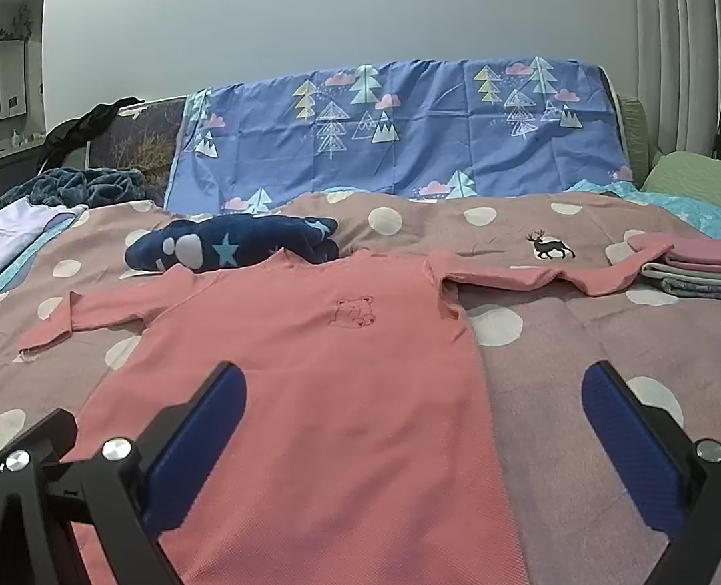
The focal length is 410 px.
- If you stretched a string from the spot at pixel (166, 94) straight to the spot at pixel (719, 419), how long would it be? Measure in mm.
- Straight-line distance, the spot at pixel (166, 94) to the spot at pixel (719, 419): 1782 millimeters.
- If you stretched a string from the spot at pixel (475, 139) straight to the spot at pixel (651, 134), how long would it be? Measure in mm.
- Straight-line distance, the spot at pixel (475, 139) to the spot at pixel (651, 134): 776 millimeters.
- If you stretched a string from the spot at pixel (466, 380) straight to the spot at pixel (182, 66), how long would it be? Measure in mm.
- Straight-line distance, the spot at pixel (466, 380) to the spot at pixel (182, 66): 1578 millimeters.
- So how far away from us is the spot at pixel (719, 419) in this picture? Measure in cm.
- The range from the camera to the spot at pixel (719, 419) is 21.8 centimeters.
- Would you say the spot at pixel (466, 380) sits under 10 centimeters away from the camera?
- no
